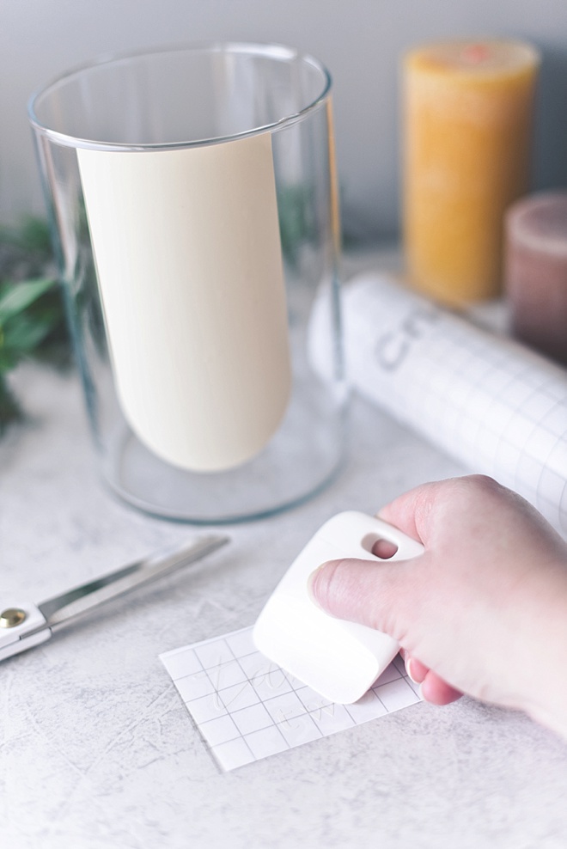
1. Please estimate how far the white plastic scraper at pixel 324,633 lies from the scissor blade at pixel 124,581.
approximately 10.2 centimeters
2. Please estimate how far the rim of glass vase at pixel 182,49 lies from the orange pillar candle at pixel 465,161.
approximately 18.0 centimeters
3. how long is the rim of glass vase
approximately 14.6 centimeters
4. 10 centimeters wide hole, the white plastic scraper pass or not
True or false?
true
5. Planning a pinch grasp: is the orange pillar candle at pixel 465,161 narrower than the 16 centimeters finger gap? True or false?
true
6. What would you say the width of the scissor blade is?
approximately 1.1 centimeters
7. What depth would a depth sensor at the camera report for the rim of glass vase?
approximately 68.7 centimeters
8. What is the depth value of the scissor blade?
approximately 60.5 centimeters
